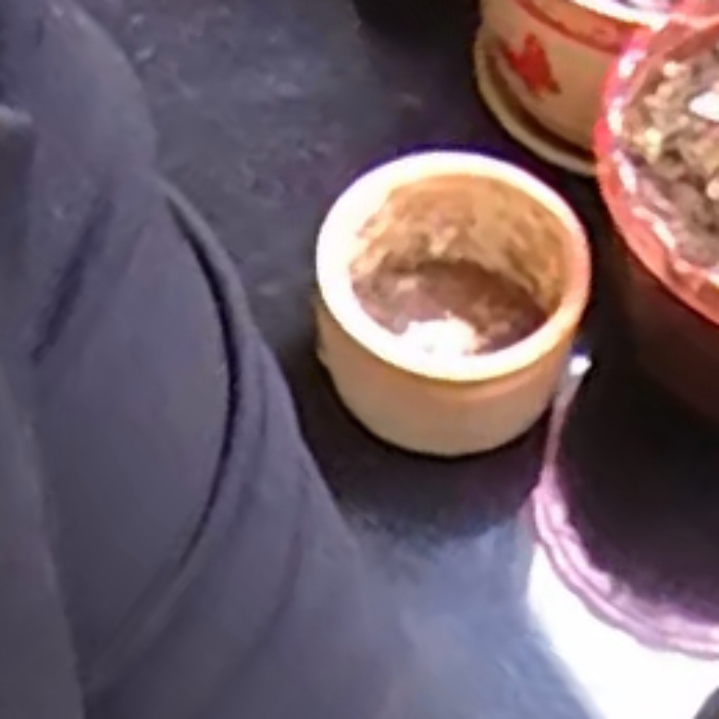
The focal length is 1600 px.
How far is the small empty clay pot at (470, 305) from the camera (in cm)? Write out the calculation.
Opposite edges: (453, 151), (453, 460)
Physical size ≈ 10.8 cm
Size in pixels = 460 − 151 = 309 px
Depth = focal length × physical size ÷ size in pixels = 1600 × 10.8 ÷ 309 = 55.9 cm
